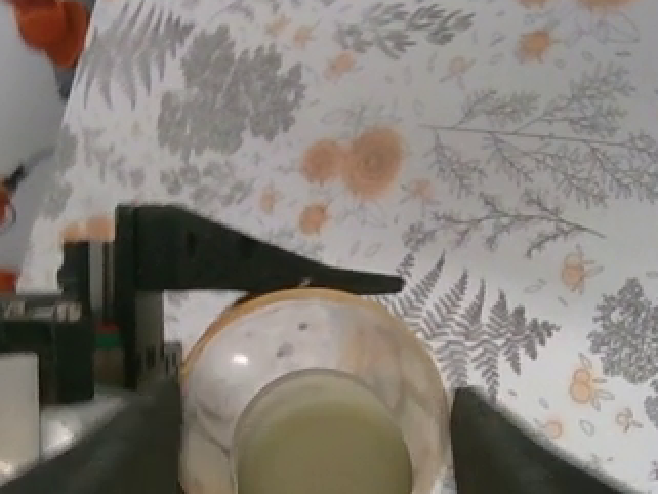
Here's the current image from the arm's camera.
Between the amber bottle seen at (210,421) and the pale yellowish cap seen at (320,466), which is further from where the shot was taken?
the amber bottle
I want the one farther from the camera, the spot at pixel (72,285) or the spot at pixel (222,429).
the spot at pixel (72,285)
Along the viewing direction, how far away is the spot at pixel (58,175)? (in centimetres)
73.9 centimeters
From the camera's point of view, is the spot at pixel (113,148) or the spot at pixel (154,488) farther away?
the spot at pixel (113,148)
For this image, is the spot at pixel (361,359) less than 36 centimeters away from the camera? Write 1 for yes and 0 for no.
1
What depth does the camera see the spot at pixel (394,400) at? (in centimetres)
14.7 centimeters
Give the 3D distance separating the spot at pixel (394,400) and the pale yellowish cap seen at (320,466). (in centimetres)
2.3 centimeters
